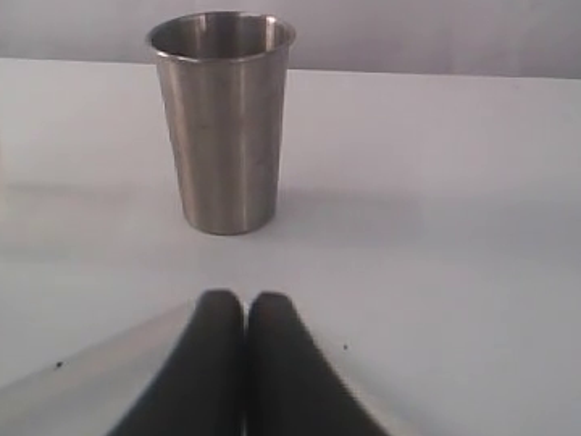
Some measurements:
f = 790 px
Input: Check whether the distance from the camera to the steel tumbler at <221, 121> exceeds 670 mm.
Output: Nope.
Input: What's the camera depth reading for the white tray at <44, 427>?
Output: It's about 366 mm away.
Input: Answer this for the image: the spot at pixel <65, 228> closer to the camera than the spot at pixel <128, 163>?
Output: Yep.
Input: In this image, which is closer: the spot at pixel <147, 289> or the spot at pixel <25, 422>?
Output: The spot at pixel <25, 422> is nearer.
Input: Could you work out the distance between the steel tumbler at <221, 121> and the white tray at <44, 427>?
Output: Estimated: 187 mm.
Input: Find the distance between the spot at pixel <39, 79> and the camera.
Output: 760 mm, roughly.
